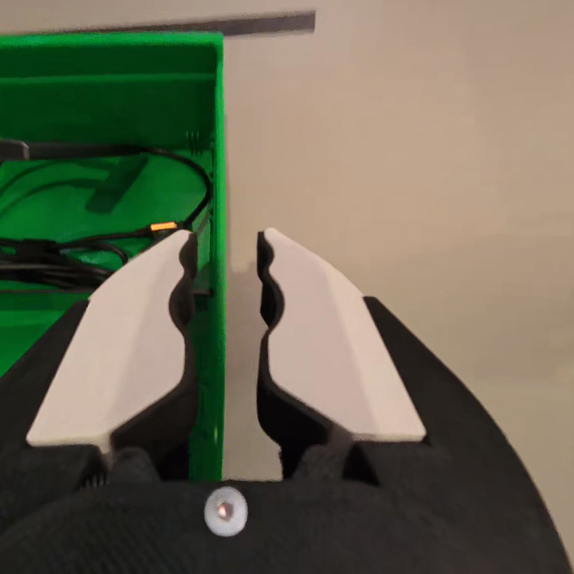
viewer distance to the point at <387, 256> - 29.1 centimetres.
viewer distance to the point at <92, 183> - 26.9 centimetres.
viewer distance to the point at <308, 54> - 31.7 centimetres.
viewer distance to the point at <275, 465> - 25.4 centimetres.
